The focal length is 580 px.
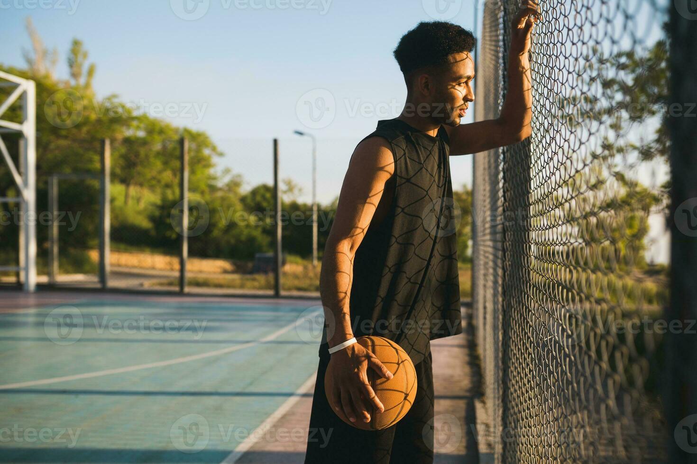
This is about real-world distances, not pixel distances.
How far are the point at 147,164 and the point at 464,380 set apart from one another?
1670 cm

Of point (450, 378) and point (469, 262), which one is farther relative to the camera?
point (469, 262)

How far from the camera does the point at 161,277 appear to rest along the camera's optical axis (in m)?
16.8

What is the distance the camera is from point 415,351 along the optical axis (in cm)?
202

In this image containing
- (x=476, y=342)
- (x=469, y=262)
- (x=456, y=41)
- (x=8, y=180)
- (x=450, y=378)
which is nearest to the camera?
(x=456, y=41)

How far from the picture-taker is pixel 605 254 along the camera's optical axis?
3.37 ft

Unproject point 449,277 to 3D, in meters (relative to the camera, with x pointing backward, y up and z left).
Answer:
(-2.12, -0.17, -0.37)

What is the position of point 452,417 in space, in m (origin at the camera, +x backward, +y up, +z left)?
(-4.68, -1.49, -0.83)

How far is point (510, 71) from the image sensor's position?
6.84ft

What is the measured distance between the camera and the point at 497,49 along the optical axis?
11.7 feet

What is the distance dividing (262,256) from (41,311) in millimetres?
6190

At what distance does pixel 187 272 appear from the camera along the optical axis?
15.0m

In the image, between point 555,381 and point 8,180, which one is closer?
point 555,381

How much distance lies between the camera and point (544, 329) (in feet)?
5.64

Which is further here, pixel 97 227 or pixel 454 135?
pixel 97 227

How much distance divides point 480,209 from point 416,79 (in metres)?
5.23

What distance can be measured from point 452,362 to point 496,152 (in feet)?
12.3

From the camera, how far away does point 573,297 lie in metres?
1.36

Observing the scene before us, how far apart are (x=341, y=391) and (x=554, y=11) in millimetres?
1184

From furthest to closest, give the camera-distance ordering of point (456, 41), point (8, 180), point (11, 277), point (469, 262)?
point (8, 180), point (11, 277), point (469, 262), point (456, 41)

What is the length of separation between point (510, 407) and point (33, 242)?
13603 millimetres

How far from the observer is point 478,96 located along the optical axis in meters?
7.18

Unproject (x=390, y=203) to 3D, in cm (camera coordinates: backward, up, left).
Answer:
(-188, 9, -14)
